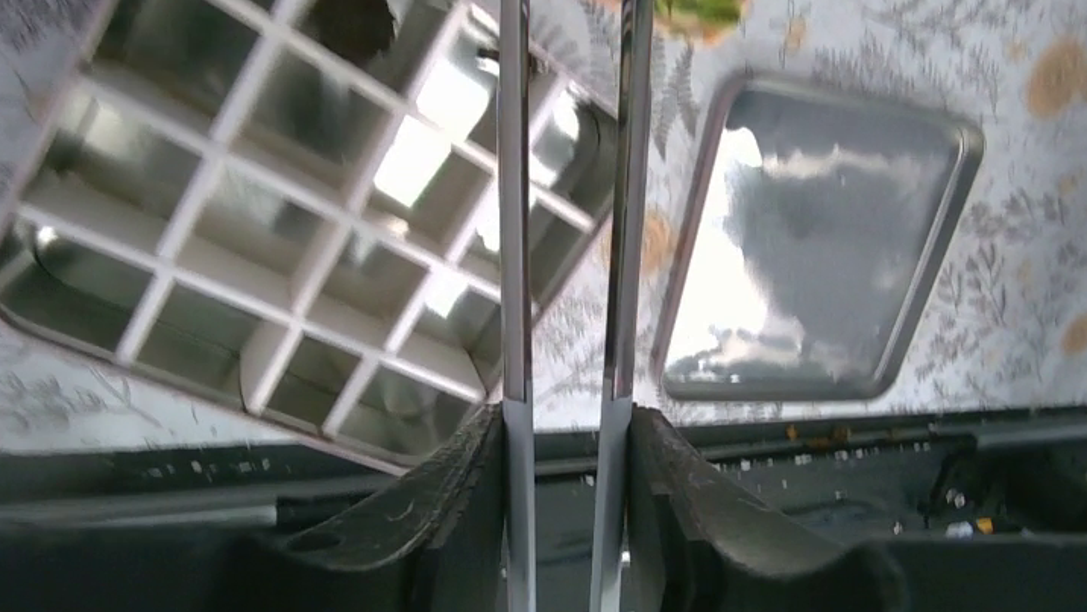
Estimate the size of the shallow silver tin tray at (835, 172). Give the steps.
True span ≈ 18.9 cm
Edges: (781, 399), (855, 95)
Apparent span = √((855 - 781)² + (399 - 95)²) = 313 px
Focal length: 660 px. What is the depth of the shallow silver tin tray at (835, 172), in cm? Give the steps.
Distance = focal length × true span / apparent span = 660 × 18.9 / 313 = 39.9 cm
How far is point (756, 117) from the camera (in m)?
0.342
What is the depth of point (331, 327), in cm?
26.5
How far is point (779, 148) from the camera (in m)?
0.354
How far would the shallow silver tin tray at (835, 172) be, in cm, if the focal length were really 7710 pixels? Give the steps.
Distance = focal length × true span / apparent span = 7710 × 18.9 / 313 = 465.6 cm
